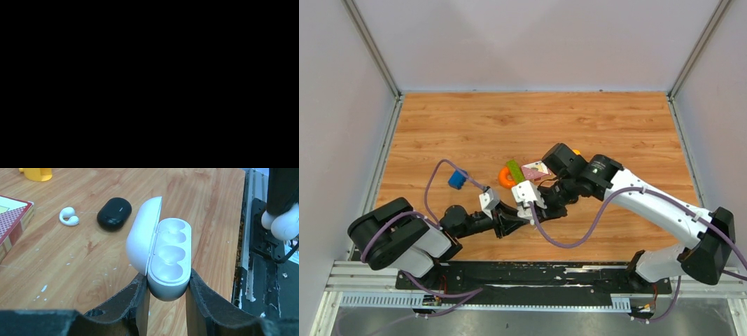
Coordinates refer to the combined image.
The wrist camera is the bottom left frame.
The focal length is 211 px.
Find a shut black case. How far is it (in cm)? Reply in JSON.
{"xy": [113, 214], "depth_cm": 29.5}
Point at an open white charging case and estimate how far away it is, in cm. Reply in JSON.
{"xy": [163, 252], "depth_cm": 12.3}
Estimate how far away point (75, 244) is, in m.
0.268
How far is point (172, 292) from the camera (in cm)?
11.0
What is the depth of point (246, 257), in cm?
36.8
